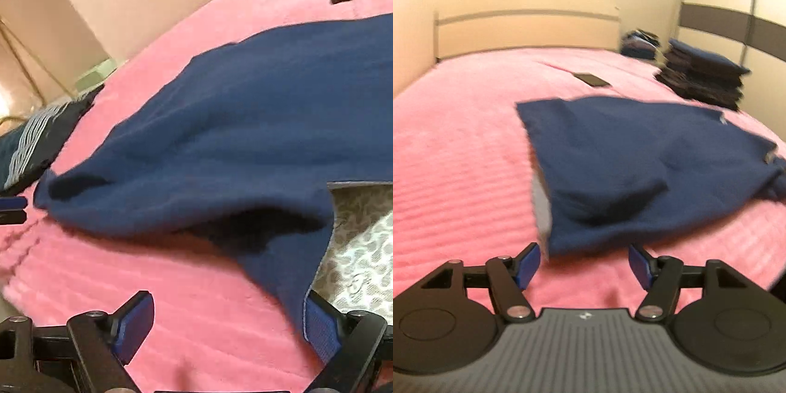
Prompt: Determine whether the point at [69, 78] or the point at [11, 166] is closer to the camera.
Response: The point at [11, 166]

Prompt: What's the z-distance of the point at [49, 158] from the camera?
Response: 27.3 inches

Prompt: what is distance of the point at [18, 179] to the camera
Response: 26.0 inches

Prompt: Which is closer: the point at [34, 184], the point at [95, 98]?
Response: The point at [34, 184]

Prompt: Need depth of the point at [35, 171] from the camera.
Response: 25.8 inches

Prompt: I need the actual distance from the point at [95, 98] to the point at [35, 171], not the on-screen one.
Response: 13.9 inches

